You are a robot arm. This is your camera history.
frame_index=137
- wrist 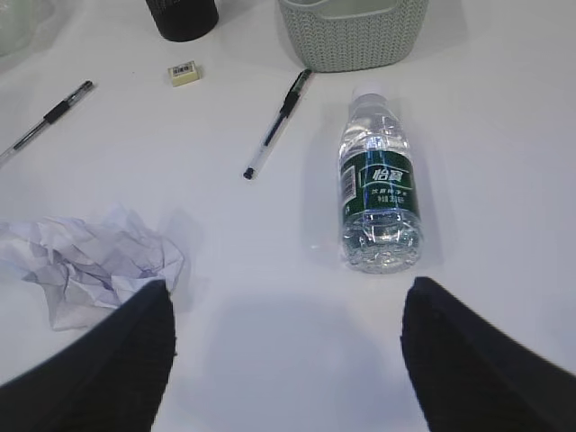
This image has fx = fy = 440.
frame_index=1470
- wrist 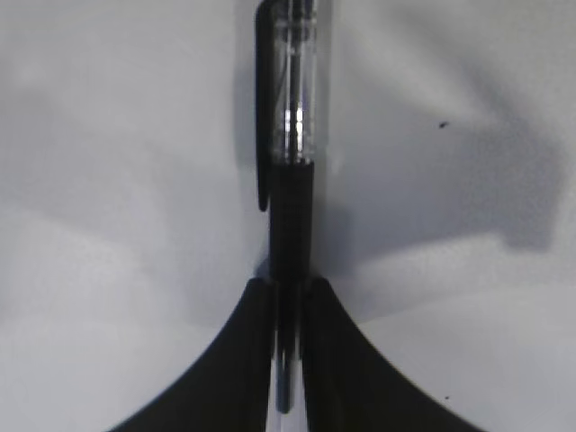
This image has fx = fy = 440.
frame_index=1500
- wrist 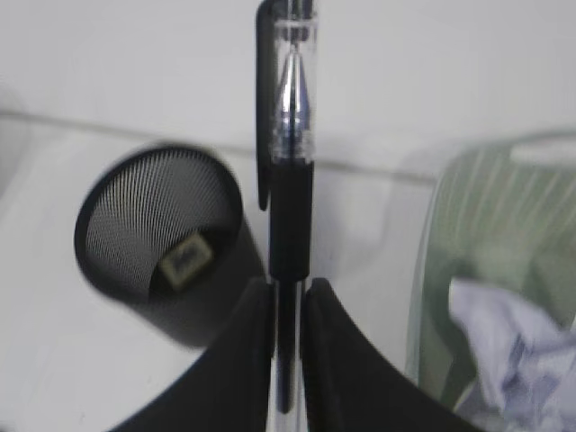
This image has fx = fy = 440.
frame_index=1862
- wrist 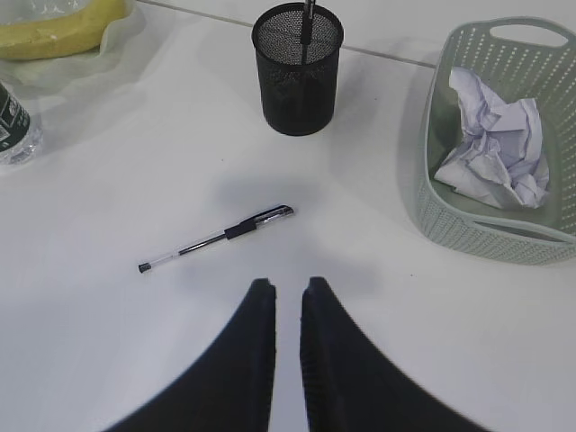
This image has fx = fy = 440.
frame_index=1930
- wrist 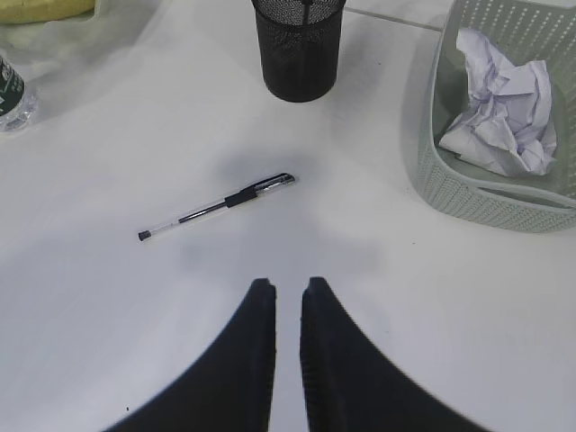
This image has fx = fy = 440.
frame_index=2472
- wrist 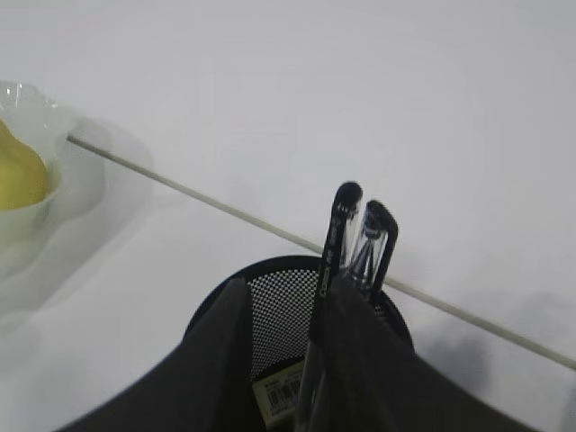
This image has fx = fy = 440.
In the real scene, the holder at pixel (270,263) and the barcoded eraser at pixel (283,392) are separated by 7 centimeters, point to point.
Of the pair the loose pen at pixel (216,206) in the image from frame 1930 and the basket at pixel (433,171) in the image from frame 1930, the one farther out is the loose pen.
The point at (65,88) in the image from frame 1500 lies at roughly 43 centimeters from the camera.
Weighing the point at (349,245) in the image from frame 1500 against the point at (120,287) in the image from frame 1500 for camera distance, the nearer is the point at (120,287) in the image from frame 1500.
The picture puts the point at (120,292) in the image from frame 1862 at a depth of 40 centimeters.
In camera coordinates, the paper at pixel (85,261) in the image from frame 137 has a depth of 32 centimeters.
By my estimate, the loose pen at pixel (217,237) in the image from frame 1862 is 42 centimeters from the camera.
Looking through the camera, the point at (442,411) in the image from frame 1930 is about 6 centimeters away.
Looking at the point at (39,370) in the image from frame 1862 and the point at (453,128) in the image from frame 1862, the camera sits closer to the point at (39,370) in the image from frame 1862.
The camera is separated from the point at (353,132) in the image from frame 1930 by 44 centimeters.
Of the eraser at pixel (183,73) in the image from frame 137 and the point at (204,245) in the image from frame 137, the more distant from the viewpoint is the eraser at pixel (183,73) in the image from frame 137.
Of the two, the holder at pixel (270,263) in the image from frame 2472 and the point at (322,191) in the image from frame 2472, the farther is the point at (322,191) in the image from frame 2472.
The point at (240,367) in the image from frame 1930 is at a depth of 8 centimeters.
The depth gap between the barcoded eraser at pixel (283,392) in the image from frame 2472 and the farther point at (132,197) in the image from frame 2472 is 15 centimeters.
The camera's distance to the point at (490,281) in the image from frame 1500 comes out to 29 centimeters.
